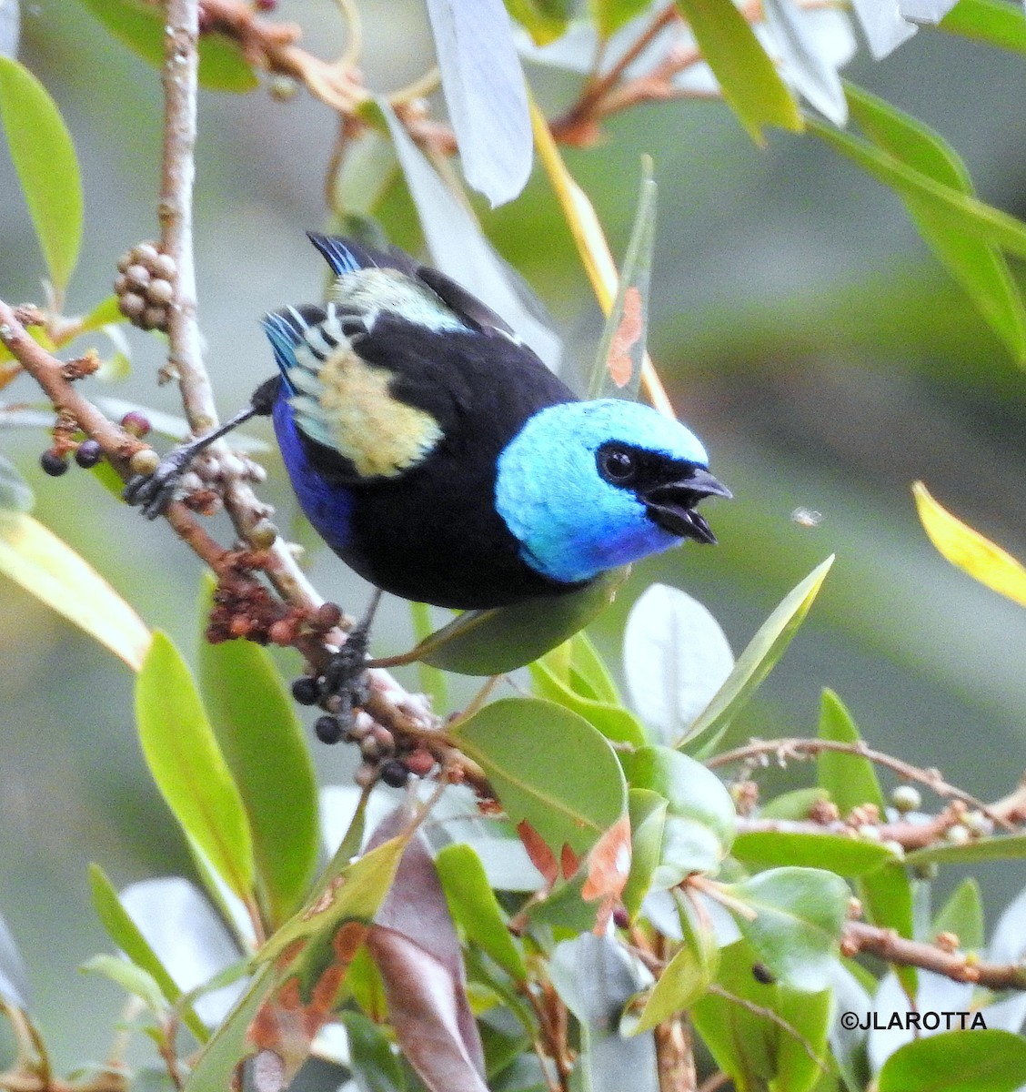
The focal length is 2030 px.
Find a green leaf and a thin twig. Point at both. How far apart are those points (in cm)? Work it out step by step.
Green leaf: at (264, 769), depth ≈ 32.2 cm
Thin twig: at (851, 749), depth ≈ 30.8 cm
Gap in the image plane ≈ 9.1 cm
Depth gap = 32.2 − 30.8 = 1.4 cm
Total distance = √(gap in the image plane² + depth gap²) = √(9.1² + 1.4²) = 9.2 cm
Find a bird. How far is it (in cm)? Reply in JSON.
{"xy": [457, 447], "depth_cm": 33.4}
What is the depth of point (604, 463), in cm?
31.7
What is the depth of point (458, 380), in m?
0.339
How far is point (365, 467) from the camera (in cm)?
33.2
